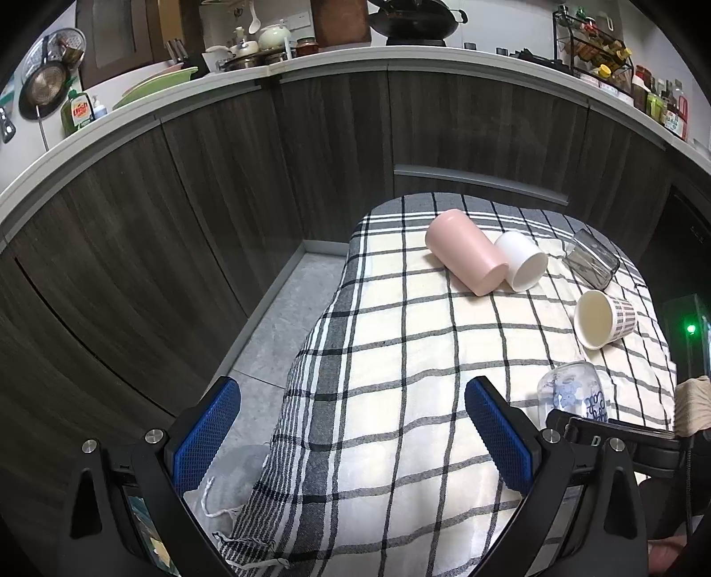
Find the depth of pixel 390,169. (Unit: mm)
Seen from the camera, pixel 390,169 lies at a depth of 792 millimeters.
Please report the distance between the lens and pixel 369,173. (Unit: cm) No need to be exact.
The estimated depth of pixel 369,173 from the camera is 82 centimeters.
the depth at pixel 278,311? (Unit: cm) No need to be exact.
Pixel 278,311 sits 99 centimeters from the camera.
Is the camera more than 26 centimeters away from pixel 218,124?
yes
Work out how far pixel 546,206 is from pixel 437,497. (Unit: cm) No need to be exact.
The direct distance between pixel 546,206 and pixel 437,497 works out to 88 centimeters.
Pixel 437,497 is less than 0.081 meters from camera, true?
no
